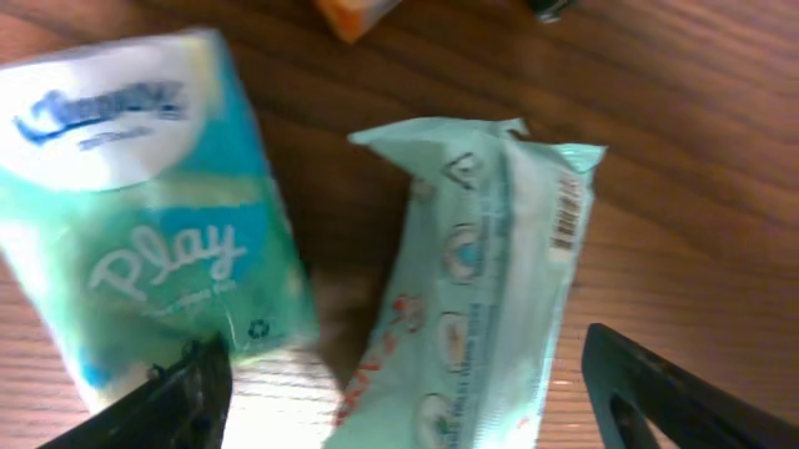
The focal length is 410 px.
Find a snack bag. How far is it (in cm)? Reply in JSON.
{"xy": [145, 237], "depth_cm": 8.1}
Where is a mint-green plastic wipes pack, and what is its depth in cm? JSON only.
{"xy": [445, 392], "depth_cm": 8.6}
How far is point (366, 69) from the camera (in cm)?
11.9
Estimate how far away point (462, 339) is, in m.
0.086
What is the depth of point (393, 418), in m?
0.095
